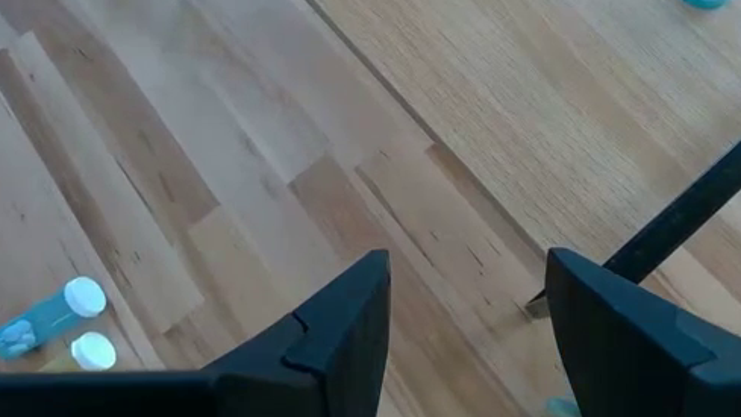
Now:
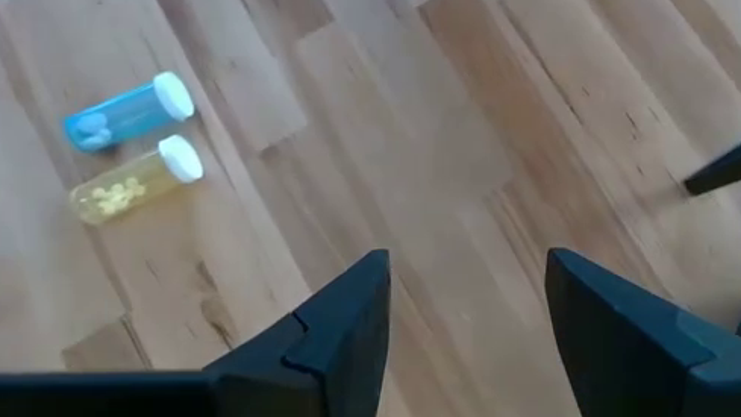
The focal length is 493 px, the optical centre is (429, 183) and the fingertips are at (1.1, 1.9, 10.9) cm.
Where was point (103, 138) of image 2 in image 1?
[27, 343]
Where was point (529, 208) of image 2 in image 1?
[398, 351]
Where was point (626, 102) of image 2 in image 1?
[471, 243]
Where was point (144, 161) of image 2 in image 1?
[67, 358]
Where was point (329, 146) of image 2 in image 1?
[221, 315]
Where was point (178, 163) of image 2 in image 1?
[88, 360]
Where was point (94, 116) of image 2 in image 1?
[19, 323]
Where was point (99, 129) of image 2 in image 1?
[23, 335]
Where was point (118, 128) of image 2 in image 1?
[41, 331]
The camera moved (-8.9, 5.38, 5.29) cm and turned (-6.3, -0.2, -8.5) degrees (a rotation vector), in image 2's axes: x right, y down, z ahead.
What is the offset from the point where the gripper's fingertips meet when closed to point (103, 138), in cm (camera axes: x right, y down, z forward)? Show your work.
Match in image 1: (27, 343)
Lens distortion: small
Without the rotation = (27, 343) rotated by (6.3, 0.2, 8.5) degrees = (24, 226)
Shift in y = 226 - 138 = 88 px
Pixels from centre = 226 - 183 = 43 px
Depth = (focal length * move down - pixels from centre * move ahead) / shift = (493 * 5.38 - 43 * 5.29) / 88 = (2652.34 - 227.47) / 88 = 2424.87 / 88 = 27.6 cm
Right of the camera ~ -18.5 cm
Down from the camera ~ -2.5 cm
Offset = (right, down, depth) - fingertips = (-18.5, -2.5, 27.6) - (1.1, 1.9, 10.9) = (-19.6, -4.4, 16.7) cm
Between the fingers? no
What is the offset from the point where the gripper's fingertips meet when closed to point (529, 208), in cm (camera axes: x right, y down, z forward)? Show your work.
Match in image 1: (398, 351)
Lens distortion: small
Without the rotation = (398, 351) rotated by (6.3, 0.2, 8.5) degrees = (381, 287)
Shift in x = 381 - 529 = -148 px
Pixels from centre = 381 - 429 = -48 px
Depth = (focal length * move right - pixels from centre * move ahead) / shift = (493 * (-8.9) - (-48) * 5.29) / (-148) = (-4387.7 - (-253.92)) / (-148) = -4133.78 / (-148) = 27.9 cm
Right of the camera = (x - centre x) * depth / focal length = (529 - 429) * 27.9 / 493 = 5.7 cm
Down from the camera = (y - centre y) * depth / focal length = (208 - 183) * 27.9 / 493 = 1.4 cm
Offset = (right, down, depth) - fingertips = (5.7, 1.4, 27.9) - (1.1, 1.9, 10.9) = (4.6, -0.5, 17.0) cm
Between the fingers? no
